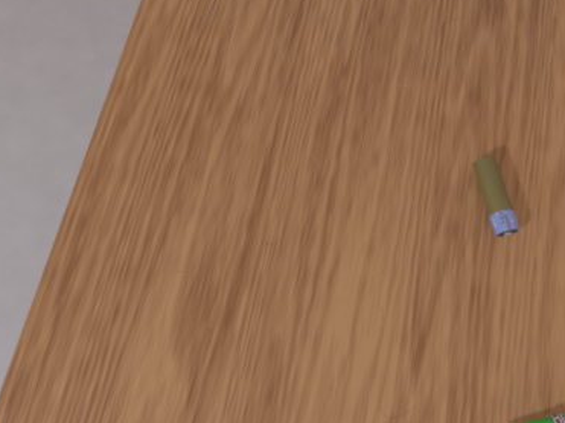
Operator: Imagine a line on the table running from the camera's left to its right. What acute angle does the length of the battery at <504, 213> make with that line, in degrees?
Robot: 79 deg
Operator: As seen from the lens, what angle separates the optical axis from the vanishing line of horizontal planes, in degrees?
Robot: 71 deg
